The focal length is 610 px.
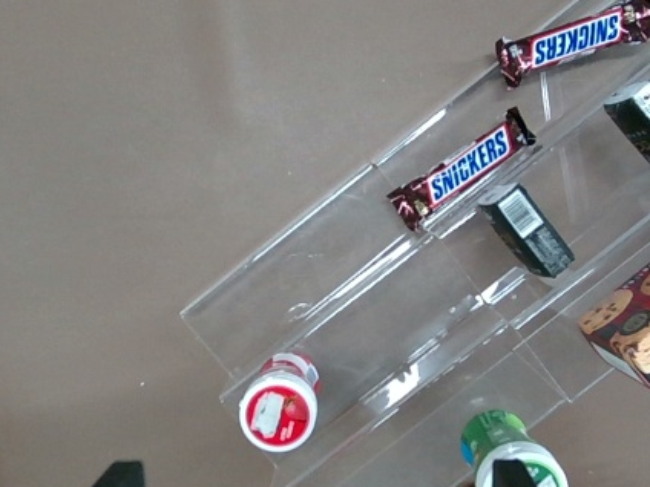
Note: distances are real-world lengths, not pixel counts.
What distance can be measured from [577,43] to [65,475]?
0.628 m

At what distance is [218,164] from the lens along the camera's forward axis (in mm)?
585

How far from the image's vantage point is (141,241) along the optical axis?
23.28 inches

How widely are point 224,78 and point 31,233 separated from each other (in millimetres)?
234

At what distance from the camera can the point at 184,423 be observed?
600mm

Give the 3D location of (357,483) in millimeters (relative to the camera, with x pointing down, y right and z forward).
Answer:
(200, 28, 502)

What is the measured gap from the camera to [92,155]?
589 mm

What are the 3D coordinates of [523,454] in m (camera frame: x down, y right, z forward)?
(0.124, 0.116, 0.348)

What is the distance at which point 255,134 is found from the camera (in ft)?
1.912

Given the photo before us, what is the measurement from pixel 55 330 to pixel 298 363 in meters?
0.267

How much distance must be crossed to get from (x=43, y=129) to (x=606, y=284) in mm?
525

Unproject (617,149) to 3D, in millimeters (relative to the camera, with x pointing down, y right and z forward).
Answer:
(-89, 276, 563)

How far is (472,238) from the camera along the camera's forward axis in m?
0.582

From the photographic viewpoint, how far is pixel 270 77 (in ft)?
1.899

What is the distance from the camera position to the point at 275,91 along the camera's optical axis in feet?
1.901

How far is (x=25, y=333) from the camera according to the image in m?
0.603

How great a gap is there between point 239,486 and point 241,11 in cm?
45.6

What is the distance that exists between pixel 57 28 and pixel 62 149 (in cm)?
11.0
